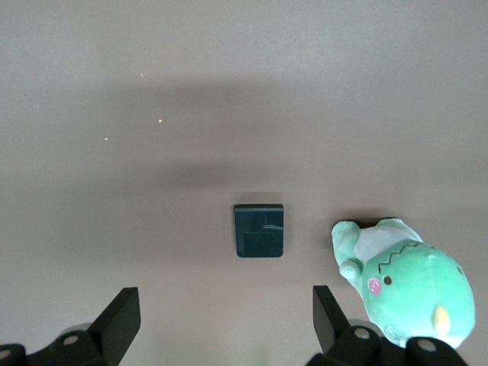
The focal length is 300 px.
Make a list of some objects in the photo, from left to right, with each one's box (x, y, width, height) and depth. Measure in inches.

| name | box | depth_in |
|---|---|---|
| dark teal box | [234, 204, 50, 54] | 17.1 |
| green plush toy | [332, 219, 143, 129] | 10.9 |

